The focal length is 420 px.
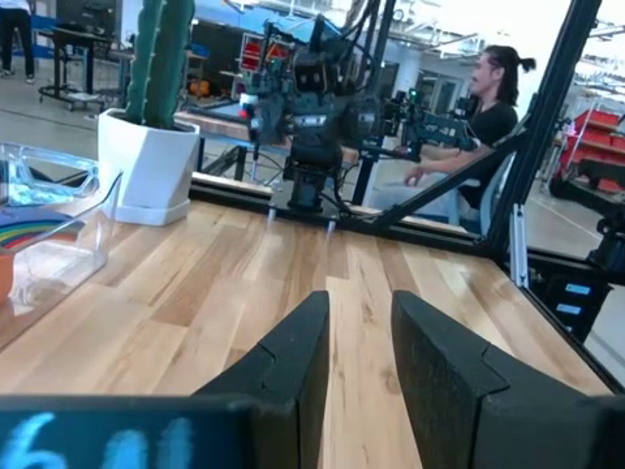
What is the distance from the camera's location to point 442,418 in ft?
0.237

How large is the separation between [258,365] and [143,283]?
438 mm

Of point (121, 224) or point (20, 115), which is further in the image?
point (20, 115)

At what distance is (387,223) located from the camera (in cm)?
77.7

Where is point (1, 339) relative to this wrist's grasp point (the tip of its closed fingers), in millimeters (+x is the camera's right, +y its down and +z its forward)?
(-264, 64, 235)

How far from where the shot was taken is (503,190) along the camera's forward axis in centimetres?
74.9

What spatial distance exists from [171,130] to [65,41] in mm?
5331

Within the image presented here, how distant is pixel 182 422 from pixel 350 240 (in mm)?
694

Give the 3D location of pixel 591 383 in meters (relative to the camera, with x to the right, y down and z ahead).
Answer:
(0.306, 0.163, 0.446)

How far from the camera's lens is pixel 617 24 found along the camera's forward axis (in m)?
4.146

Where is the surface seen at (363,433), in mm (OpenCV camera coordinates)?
(40, 154, 323)

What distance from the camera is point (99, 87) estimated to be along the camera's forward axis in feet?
16.829

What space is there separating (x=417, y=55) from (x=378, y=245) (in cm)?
373.6

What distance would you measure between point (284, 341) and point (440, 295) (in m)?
0.549

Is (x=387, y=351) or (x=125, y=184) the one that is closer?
(x=387, y=351)

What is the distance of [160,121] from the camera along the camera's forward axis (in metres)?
0.598

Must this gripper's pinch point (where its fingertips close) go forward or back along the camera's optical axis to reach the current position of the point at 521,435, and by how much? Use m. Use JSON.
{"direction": "back", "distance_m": 0.060}

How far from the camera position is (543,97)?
0.672 meters

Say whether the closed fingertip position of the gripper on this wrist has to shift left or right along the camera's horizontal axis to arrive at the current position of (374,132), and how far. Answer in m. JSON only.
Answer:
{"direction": "right", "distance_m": 0.070}

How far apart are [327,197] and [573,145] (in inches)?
188.53

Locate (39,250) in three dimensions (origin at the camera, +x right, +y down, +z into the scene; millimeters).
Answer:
(-308, 19, 484)

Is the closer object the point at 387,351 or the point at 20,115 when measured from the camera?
the point at 387,351

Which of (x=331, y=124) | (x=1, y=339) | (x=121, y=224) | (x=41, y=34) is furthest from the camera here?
(x=41, y=34)

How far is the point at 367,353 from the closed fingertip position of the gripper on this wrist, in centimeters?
33.1

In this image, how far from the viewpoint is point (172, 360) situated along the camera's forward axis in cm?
36.0

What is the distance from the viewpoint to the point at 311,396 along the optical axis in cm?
6.8

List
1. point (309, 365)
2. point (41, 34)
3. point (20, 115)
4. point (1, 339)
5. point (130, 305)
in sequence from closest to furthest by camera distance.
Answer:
point (309, 365) < point (1, 339) < point (130, 305) < point (20, 115) < point (41, 34)
